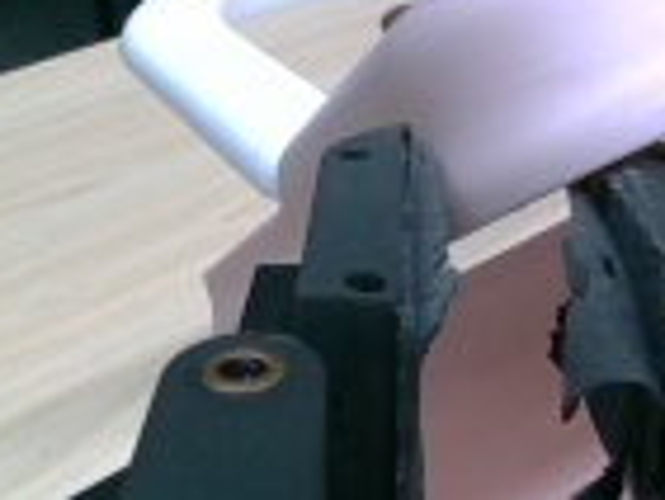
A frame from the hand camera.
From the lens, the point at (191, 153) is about 0.497 m away.
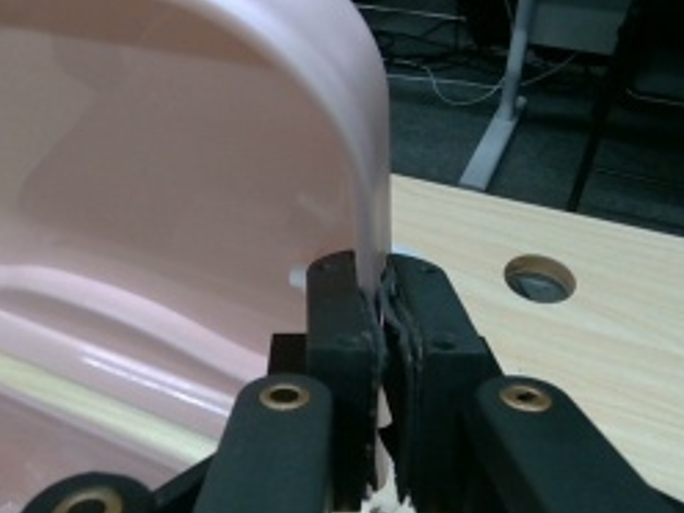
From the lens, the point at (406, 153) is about 1.675 m away.
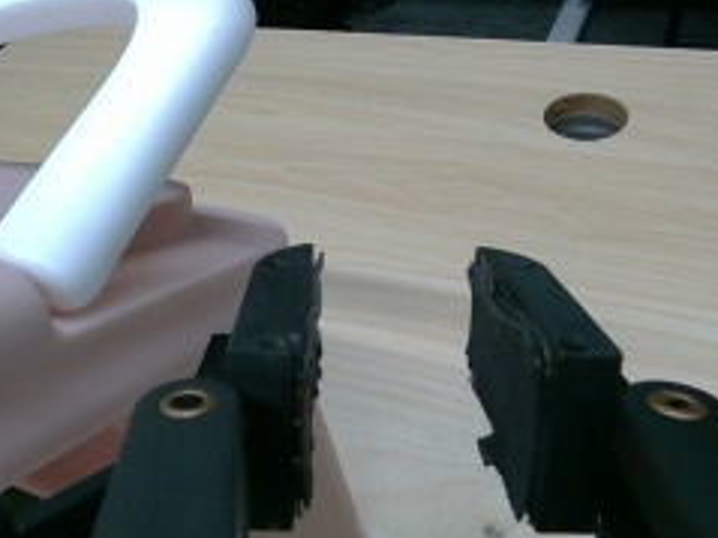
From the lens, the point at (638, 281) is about 0.317 m away.
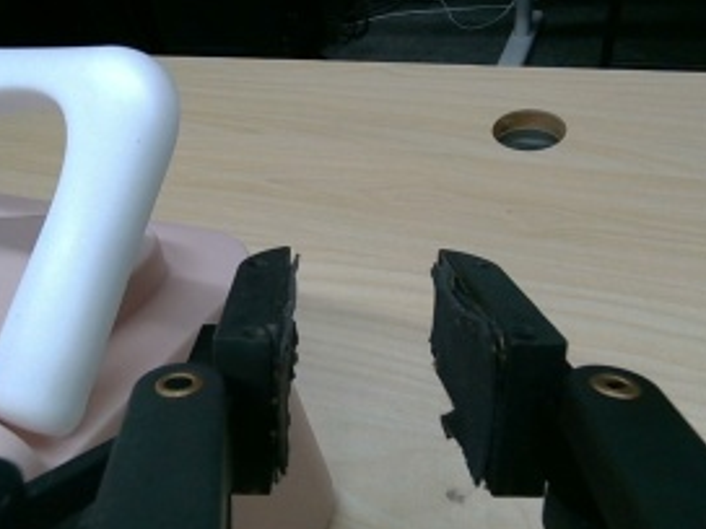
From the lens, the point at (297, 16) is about 1.664 m away.
